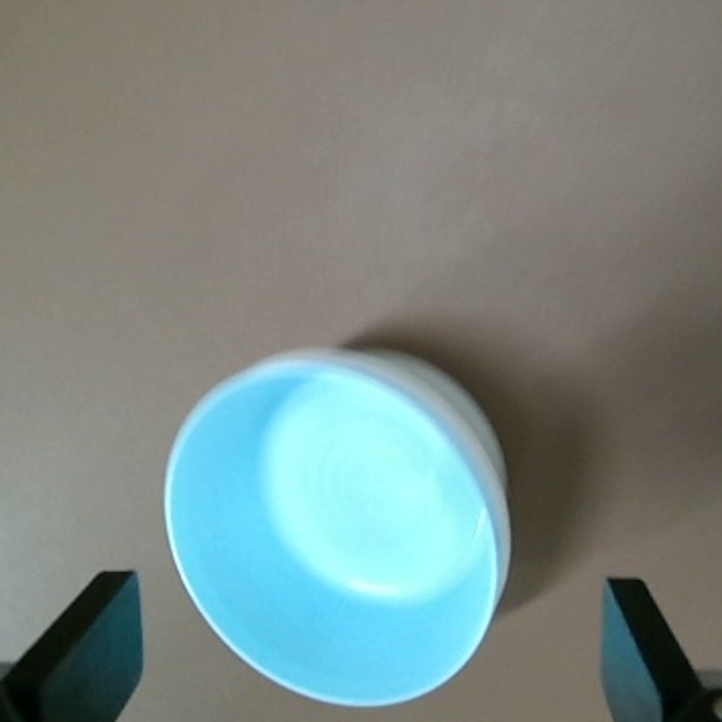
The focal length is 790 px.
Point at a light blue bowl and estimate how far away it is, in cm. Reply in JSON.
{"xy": [340, 527], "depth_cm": 30.7}
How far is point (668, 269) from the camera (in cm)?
26.8
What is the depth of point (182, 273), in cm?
32.9
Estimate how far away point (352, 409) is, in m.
0.297
